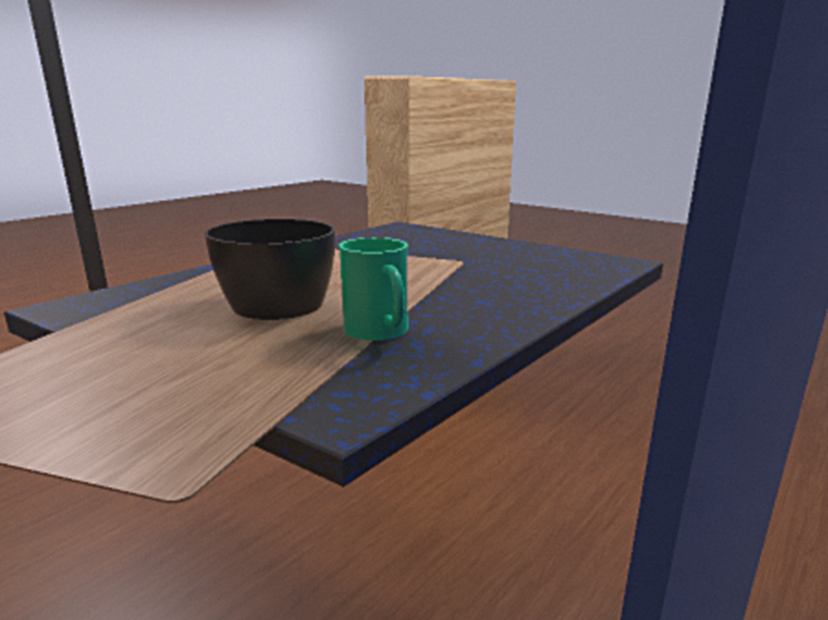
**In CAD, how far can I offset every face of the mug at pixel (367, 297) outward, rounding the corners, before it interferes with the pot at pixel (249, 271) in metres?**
0.039

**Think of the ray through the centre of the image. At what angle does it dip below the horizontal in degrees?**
18

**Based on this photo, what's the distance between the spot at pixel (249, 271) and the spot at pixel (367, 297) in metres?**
0.136

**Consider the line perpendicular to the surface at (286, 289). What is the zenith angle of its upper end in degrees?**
75

